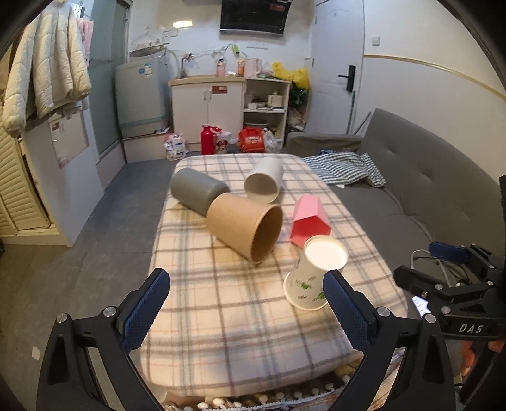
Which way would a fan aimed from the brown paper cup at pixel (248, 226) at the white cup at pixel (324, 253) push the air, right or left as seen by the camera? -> Right.
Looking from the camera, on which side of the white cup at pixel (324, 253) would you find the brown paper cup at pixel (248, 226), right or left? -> Left.
